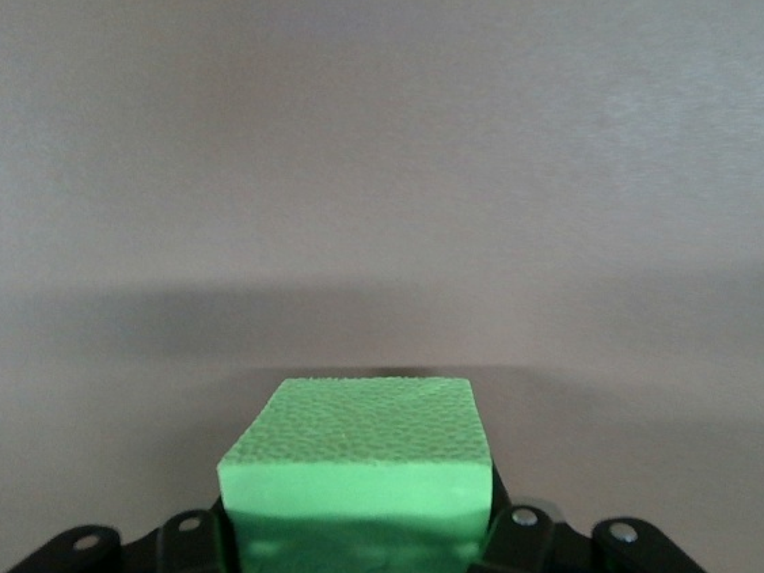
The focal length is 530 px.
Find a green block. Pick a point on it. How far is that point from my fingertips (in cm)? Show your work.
Where the fingertips would meet: pixel (371, 464), depth ~ 16.4 cm
Green block: pixel (356, 484), depth ~ 11.4 cm
Ahead = object depth - fingertip depth = 11.4 - 16.4 = -5.0 cm
Right of the fingertips ~ 0.0 cm
Down from the fingertips ~ -1.4 cm
Distance = sqrt(ahead**2 + right**2 + down**2) = sqrt((-5.0)**2 + 0.0**2 + (-1.4)**2) = 5.2 cm
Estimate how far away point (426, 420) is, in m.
0.137
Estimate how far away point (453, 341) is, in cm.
21.1
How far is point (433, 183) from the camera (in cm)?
20.5
